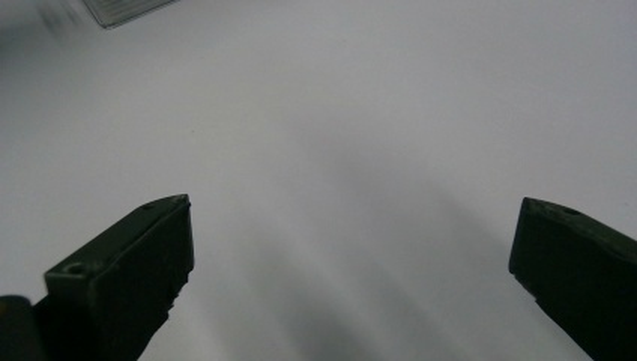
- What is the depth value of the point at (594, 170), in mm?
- 157 millimeters.
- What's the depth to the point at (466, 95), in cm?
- Depth: 19.3 centimeters.
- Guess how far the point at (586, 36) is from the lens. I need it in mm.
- I'd say 212 millimeters.
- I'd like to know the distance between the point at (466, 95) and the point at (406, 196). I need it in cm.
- roughly 8.1 centimeters
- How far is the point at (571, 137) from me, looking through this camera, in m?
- Close to 0.169 meters.
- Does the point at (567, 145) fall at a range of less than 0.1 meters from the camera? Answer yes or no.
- No.
